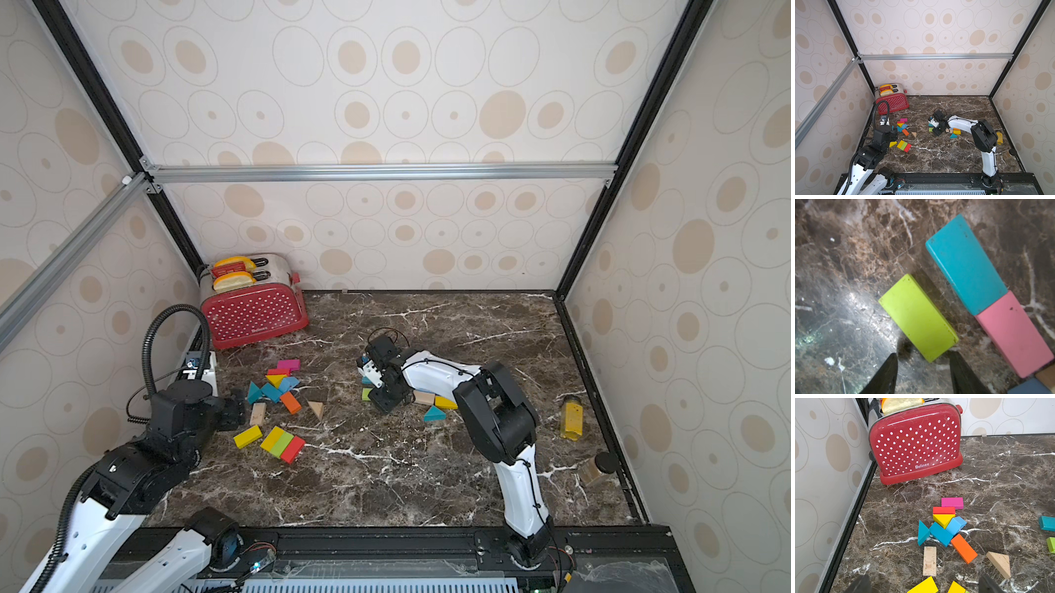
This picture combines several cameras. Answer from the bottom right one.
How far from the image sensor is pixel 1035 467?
45.9cm

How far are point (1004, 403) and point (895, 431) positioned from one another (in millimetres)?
418

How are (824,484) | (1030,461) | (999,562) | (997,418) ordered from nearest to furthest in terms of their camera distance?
(999,562) → (824,484) → (1030,461) → (997,418)

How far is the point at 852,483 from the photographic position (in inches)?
20.38

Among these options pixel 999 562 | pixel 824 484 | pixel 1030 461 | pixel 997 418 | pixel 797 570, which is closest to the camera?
pixel 999 562

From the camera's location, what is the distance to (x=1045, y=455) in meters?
0.483

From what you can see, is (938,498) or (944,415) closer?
(944,415)

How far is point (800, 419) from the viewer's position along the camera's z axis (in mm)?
336

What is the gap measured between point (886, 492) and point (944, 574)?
11.42 inches

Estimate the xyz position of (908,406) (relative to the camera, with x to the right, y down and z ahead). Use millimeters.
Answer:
(-39, -197, 348)

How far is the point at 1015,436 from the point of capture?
550 mm

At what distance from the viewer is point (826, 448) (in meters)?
0.410

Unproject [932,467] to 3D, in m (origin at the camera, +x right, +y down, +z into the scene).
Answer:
(0.022, -0.083, 0.456)

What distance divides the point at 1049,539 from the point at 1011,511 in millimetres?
94

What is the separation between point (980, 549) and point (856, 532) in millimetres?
334

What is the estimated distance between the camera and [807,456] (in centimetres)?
35.2

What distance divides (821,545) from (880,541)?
0.550ft

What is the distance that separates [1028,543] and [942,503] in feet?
0.728

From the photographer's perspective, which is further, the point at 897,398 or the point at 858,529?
the point at 858,529

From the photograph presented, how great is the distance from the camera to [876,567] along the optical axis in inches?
13.58

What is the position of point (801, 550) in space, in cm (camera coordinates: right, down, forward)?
(-29.7, 12.4, 33.5)

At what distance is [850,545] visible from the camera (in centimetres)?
38.4

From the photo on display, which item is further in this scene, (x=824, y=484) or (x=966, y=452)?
(x=966, y=452)
